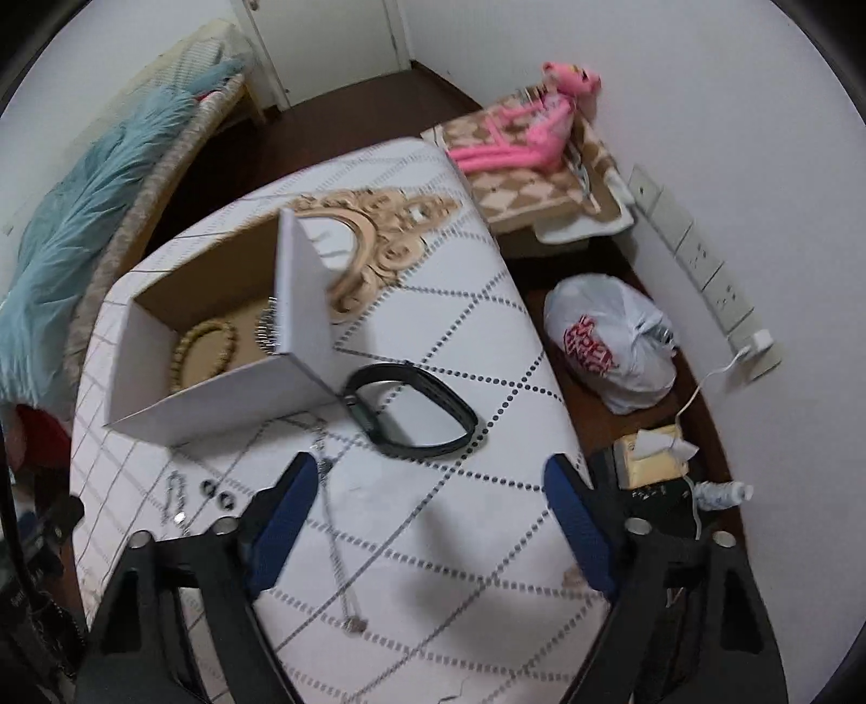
1. Say the white plastic bag at column 617, row 343 is blown leftward. Does it drift toward the middle or the edge of the image?
the middle
2. If a reach ended at the pink plush toy instead of the black watch, which way must the arm go to fix it, right or left?
left
3. If you stood where the camera is, facing the same way, which way, left or right, would you turn your head to look straight at the box at column 269, row 258?
left
4. To make the black watch's bounding box enclose the pink plush toy as well, do you extend it on the right or left side?
right
5. Which side edge of the image, right or left, would the white plastic bag at column 617, row 343 reach first if pushed sideways along the shortest route out?
right
